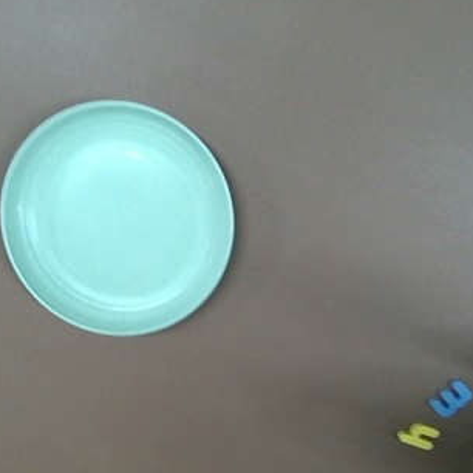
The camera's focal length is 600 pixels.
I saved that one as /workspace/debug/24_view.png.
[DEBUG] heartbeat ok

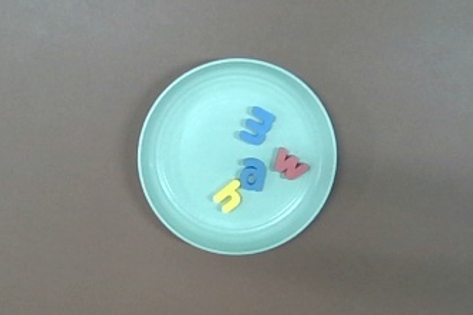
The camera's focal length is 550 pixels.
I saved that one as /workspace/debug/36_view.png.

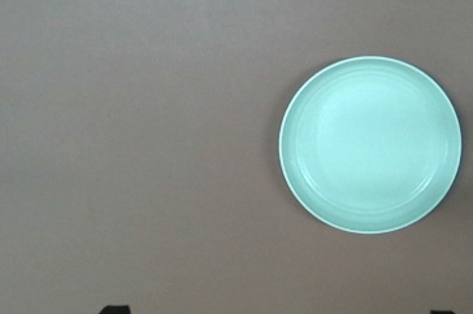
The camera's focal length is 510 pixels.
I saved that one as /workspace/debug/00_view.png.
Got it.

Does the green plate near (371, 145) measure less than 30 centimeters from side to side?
Yes
